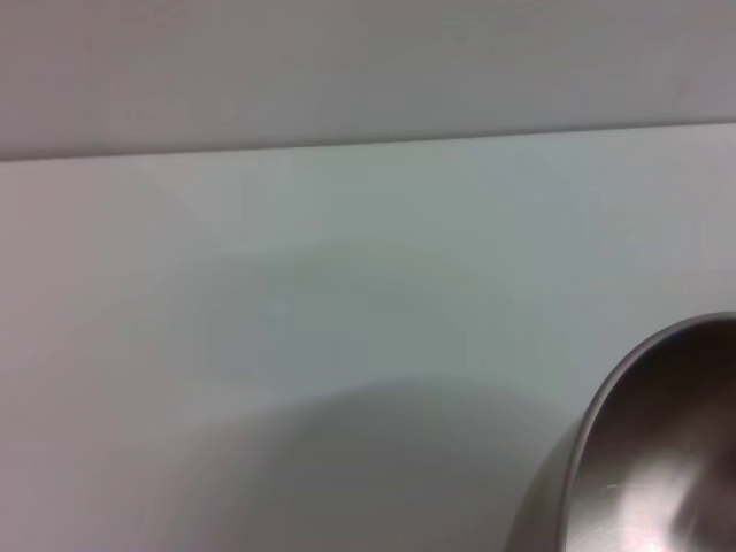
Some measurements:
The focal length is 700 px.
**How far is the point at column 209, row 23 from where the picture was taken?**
Around 0.291 meters.

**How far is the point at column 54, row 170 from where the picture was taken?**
Around 0.315 meters.

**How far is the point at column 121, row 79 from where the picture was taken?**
Around 0.300 meters.

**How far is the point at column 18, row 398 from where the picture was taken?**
Around 0.254 meters.

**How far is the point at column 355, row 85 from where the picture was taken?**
Around 0.349 meters.

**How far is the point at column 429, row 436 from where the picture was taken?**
Around 0.289 meters.

